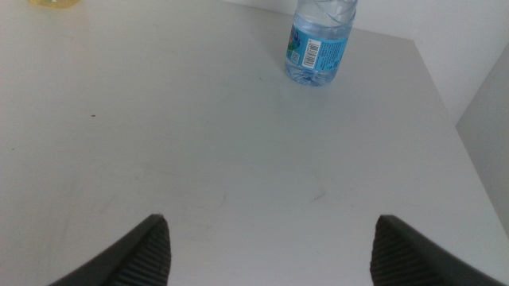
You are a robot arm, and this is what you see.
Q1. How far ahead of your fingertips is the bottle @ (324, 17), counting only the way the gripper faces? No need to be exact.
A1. 12 inches

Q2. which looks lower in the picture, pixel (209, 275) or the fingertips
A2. pixel (209, 275)

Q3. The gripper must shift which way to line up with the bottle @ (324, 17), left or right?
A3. right

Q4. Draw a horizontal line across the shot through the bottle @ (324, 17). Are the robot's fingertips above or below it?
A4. below

